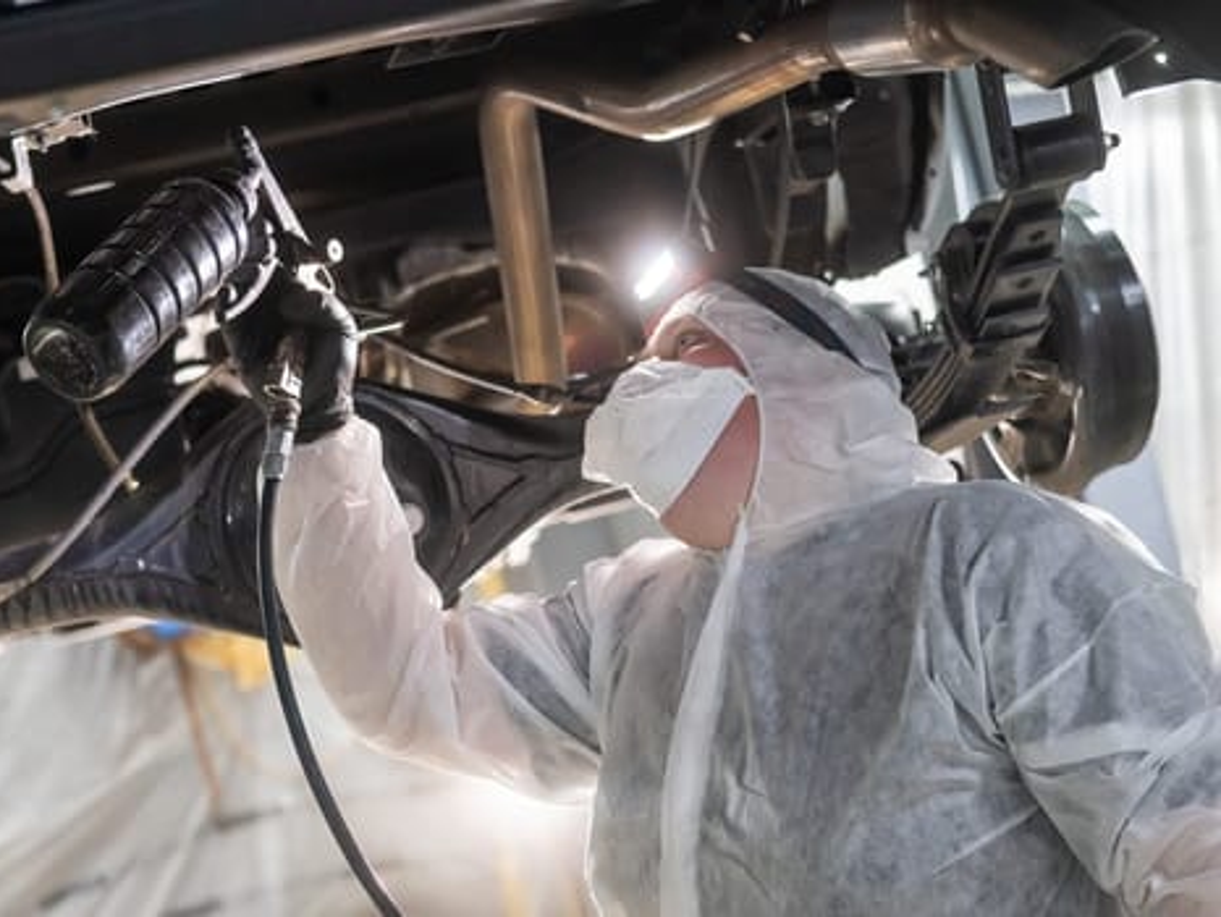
Input: How far is the spot at (1083, 719) from where the picture was taken?
Options: 7 feet | 4 feet | 29 feet | 15 feet
Output: 7 feet
Input: Distance of the white face mask seen at (661, 428) from the lens?
Options: 5 feet | 8 feet
Output: 8 feet
Input: Which of the spot at (609, 276) and the protective hood seen at (818, 404) is at the greater distance from the camera?
Options: the protective hood seen at (818, 404) | the spot at (609, 276)
Output: the spot at (609, 276)
Input: depth from camera for the spot at (509, 438)
Options: 9 feet | 13 feet | 20 feet
Output: 9 feet
Input: What's the depth of the spot at (381, 192) in this frame?
Options: 6 feet | 10 feet
Output: 10 feet
